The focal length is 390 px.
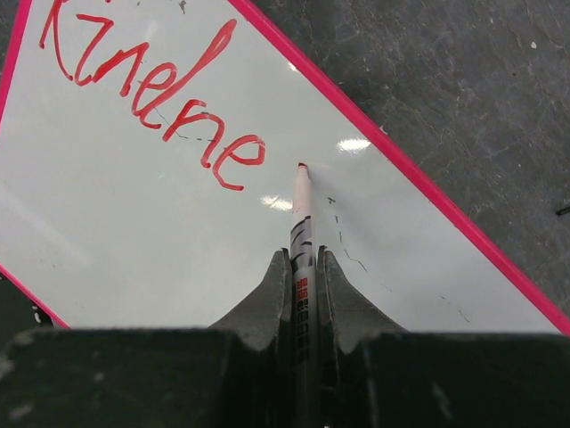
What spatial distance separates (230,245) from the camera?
226 mm

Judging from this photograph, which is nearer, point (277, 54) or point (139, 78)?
point (277, 54)

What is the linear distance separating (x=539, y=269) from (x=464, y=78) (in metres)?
0.22

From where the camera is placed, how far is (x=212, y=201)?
0.712 ft

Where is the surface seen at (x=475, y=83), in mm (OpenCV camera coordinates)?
(203, -139, 396)

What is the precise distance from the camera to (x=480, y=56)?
0.40m

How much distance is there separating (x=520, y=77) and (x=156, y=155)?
39.2cm

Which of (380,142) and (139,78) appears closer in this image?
(380,142)

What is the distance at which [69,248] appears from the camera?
287 millimetres

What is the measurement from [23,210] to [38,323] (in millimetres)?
125

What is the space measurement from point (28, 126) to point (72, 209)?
57mm

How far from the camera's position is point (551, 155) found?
1.298 feet

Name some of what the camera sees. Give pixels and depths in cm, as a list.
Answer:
- white marker (302,215): 15.6 cm

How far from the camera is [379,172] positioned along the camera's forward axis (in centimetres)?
17.1

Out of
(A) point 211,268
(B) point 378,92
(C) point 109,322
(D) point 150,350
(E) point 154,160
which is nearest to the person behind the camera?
(D) point 150,350

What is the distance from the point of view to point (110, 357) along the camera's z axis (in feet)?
0.11

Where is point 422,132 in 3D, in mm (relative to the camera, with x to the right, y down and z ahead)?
(142, -84, 388)

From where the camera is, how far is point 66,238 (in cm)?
28.3
